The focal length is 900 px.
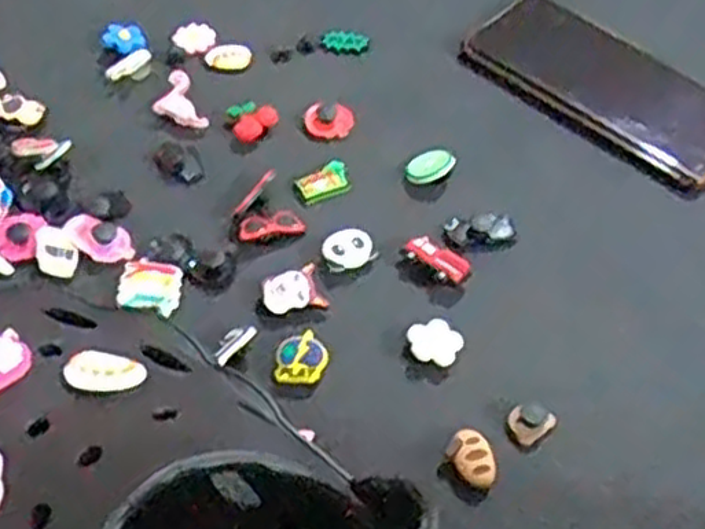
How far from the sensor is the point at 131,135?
48.2 cm

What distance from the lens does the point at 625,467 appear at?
376mm

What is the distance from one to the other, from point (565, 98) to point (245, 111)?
0.177 metres

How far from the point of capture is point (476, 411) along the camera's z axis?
15.19 inches

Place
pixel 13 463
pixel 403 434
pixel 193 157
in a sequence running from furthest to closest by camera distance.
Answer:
pixel 193 157
pixel 403 434
pixel 13 463

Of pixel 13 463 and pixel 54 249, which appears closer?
pixel 13 463

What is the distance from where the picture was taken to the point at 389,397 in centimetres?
39.0

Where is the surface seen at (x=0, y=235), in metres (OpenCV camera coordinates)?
(-0.170, -0.014, 0.437)

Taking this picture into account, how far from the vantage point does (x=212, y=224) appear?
444 mm

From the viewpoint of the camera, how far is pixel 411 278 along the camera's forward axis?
430 mm

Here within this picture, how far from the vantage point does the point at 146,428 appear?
287mm

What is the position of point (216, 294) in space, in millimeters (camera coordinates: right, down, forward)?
(-63, 14, 417)

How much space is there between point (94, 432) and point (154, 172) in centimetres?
21.1

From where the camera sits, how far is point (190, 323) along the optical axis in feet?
1.331

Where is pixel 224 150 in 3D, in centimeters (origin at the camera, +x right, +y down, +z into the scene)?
(-6.7, -6.0, 47.5)

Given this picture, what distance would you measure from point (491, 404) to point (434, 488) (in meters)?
0.047

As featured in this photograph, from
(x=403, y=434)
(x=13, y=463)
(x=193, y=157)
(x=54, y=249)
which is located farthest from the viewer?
(x=193, y=157)

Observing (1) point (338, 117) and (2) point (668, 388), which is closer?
(2) point (668, 388)

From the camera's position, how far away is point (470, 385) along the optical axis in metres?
0.393

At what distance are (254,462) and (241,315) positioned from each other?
159 millimetres

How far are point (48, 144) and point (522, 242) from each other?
0.812 ft

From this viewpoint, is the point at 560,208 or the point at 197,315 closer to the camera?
the point at 197,315

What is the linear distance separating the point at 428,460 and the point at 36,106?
0.287m
